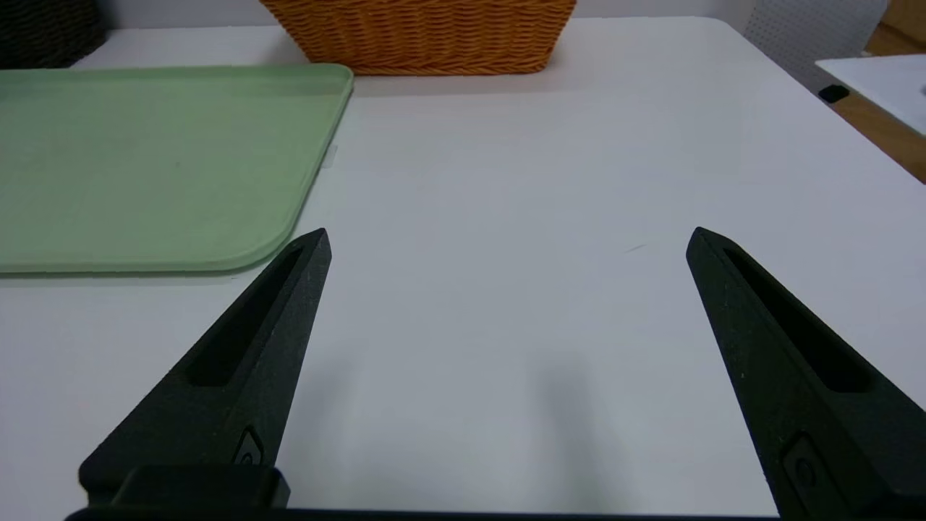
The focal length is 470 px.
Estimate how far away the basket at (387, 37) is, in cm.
42.1
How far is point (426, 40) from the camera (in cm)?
42.0
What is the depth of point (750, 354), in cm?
9.7
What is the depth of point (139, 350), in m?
0.210
